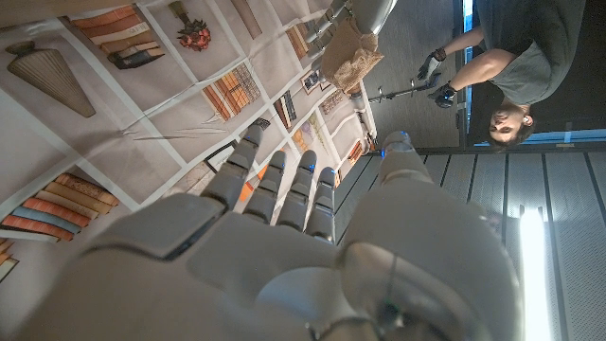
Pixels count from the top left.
[request] How far apart are pixel (467, 114) and pixel (451, 153) in real space, point to point? (in centimetres)
[reply] I'd say 35 cm.
[request] Distance between pixel (511, 225) and pixel (435, 120) please
(in centimetres)
[reply] It comes to 101 cm.
[request] Which has the lower depth value, pixel (435, 120) or pixel (511, 225)?
[reply] Pixel (511, 225) is closer to the camera.
[request] Depth of pixel (211, 125) from the viewer? (in centimetres)
[reply] It's about 62 cm away.
[request] Please verify whether the lens is less than 29 cm from pixel (116, 121). True or false?
[reply] false
